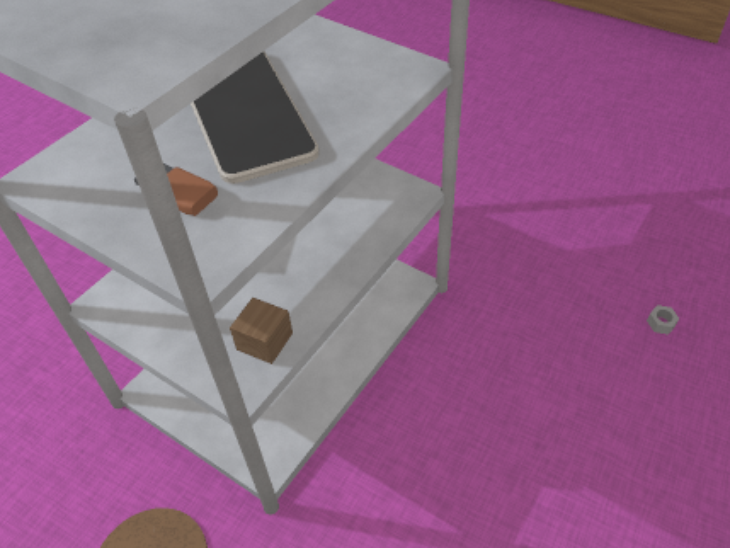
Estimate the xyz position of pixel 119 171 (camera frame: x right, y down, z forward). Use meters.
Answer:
(-0.163, -0.069, 0.480)

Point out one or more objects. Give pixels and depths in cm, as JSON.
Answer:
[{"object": "cube", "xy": [261, 331], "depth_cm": 51.7}, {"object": "phone", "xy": [254, 125], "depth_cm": 49.3}]

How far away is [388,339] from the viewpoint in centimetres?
70.8

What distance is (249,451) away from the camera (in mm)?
521

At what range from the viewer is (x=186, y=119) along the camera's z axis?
1.683 ft

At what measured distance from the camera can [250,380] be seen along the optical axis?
52.7cm

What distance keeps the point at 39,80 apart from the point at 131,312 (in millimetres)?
278

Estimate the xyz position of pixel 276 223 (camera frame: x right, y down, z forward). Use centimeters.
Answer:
(-5.5, -3.1, 44.2)

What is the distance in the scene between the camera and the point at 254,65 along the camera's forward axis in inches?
21.27

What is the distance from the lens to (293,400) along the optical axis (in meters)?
0.668

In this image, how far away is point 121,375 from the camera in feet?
2.330

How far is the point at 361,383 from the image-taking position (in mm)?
676
